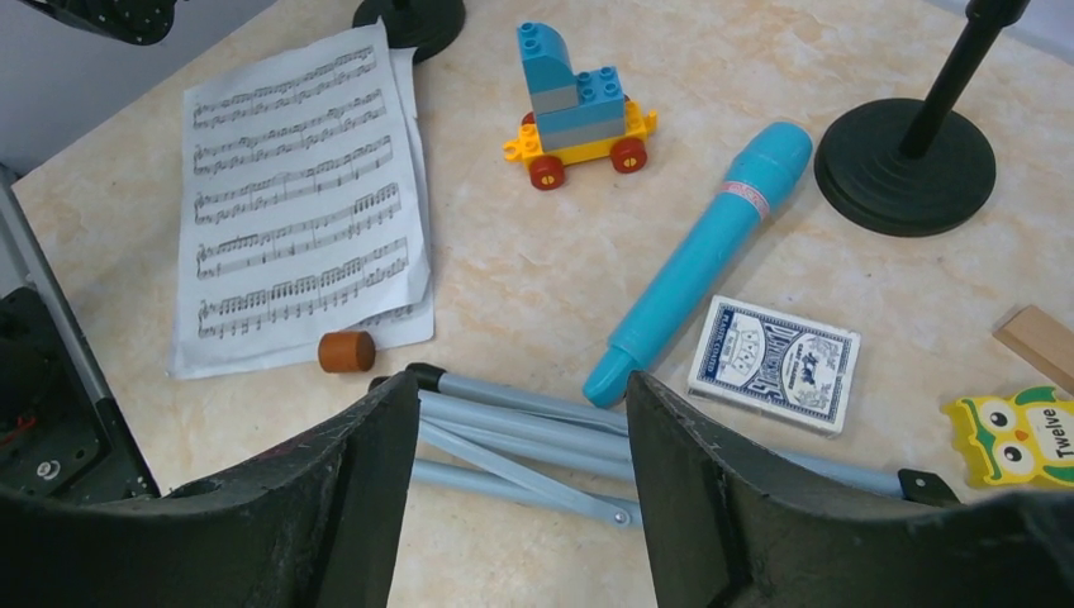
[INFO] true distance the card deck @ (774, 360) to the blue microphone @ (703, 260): 8cm
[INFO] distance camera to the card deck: 33cm
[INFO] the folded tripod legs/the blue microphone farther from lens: the blue microphone
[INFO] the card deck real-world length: 9cm
